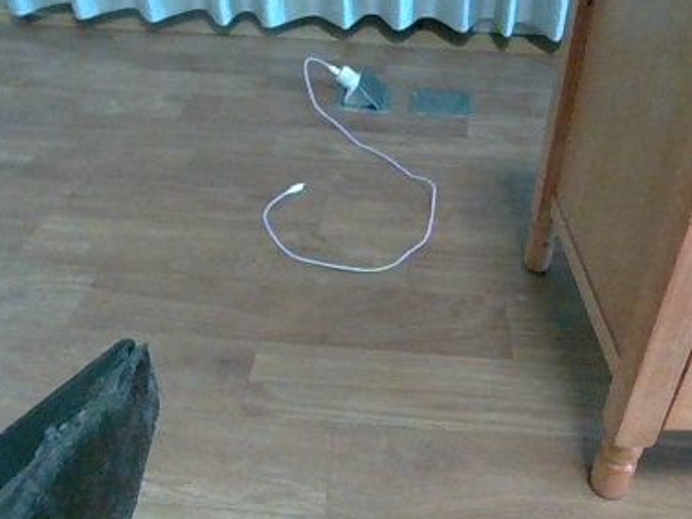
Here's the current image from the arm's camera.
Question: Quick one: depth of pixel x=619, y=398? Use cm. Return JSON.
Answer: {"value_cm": 64.0}

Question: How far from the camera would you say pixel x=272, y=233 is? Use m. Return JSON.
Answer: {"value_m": 1.090}

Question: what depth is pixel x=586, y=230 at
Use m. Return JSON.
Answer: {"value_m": 0.785}

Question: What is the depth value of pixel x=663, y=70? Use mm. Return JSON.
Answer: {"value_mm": 547}

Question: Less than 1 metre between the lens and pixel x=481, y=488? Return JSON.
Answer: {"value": true}

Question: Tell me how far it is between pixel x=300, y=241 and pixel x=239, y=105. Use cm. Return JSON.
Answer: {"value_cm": 49.7}

